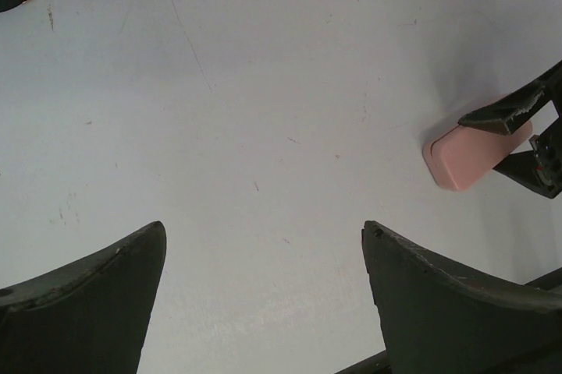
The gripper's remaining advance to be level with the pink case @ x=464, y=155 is 21.5 cm.
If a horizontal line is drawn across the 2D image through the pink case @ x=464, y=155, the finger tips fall below it.
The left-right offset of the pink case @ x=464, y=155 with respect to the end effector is 24.9 cm right.
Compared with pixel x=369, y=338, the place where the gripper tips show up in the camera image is higher.
